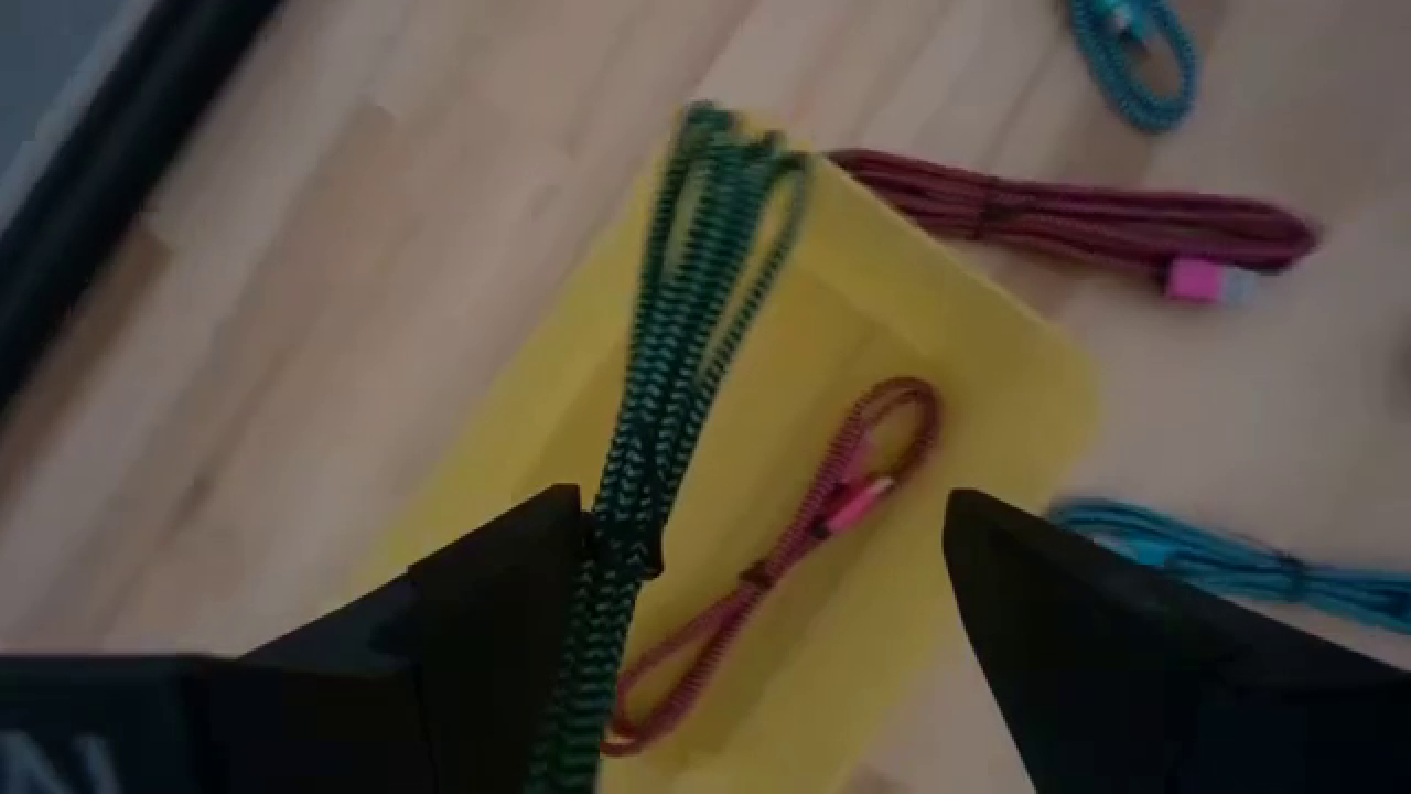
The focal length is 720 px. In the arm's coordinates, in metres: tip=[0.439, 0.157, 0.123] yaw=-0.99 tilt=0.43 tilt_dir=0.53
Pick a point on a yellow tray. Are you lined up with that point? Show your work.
Yellow tray: at (878, 312)
Going straight down, the gripper lands at: (734, 491)
Gap right in the image ≈ 0.048 m
Gap up in the image ≈ 0.058 m
Image right, in the arm's axes = (cos(yaw), sin(yaw)) = (cos(-0.99), sin(-0.99)) = (0.549, -0.836)
Image up, in the arm's axes = (-sin(yaw), cos(yaw)) = (0.836, 0.549)
Move = gap right * image right + gap up * image up = 0.048 * (0.549, -0.836) + 0.058 * (0.836, 0.549) = (0.075, -0.008) m
Target = tip + move = (0.439, 0.157) + (0.075, -0.008) = (0.514, 0.149) m
Distance to move = sqrt(0.075^2 + (-0.008)^2) = 0.075 m
Lined up (within 0.02 m)? 0.075 >= 0.02, so no
